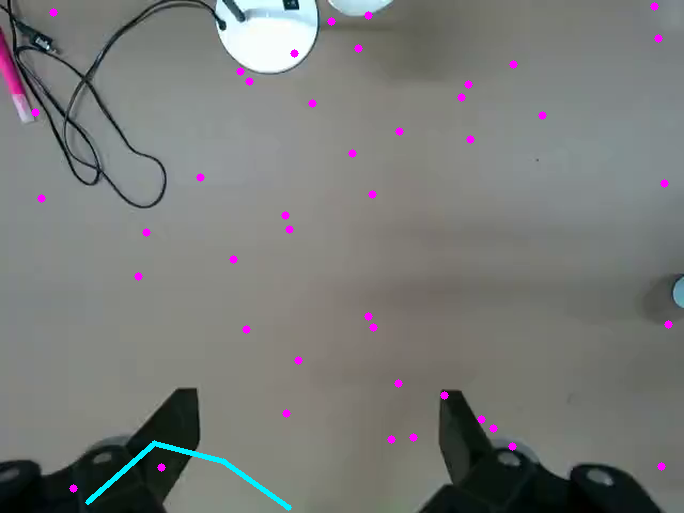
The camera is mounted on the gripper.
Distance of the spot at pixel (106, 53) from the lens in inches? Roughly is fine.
23 in
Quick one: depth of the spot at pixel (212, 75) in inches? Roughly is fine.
23 in
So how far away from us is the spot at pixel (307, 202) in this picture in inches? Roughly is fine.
25 in
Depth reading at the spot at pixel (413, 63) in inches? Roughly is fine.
23 in
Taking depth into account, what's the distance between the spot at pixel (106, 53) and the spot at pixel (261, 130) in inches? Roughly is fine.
9 in
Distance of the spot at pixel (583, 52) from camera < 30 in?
yes
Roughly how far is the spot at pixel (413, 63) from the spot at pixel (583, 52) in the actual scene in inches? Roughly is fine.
10 in
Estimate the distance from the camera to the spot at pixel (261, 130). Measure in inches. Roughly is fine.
24 in
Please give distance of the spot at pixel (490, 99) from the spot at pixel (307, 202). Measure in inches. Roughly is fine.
12 in
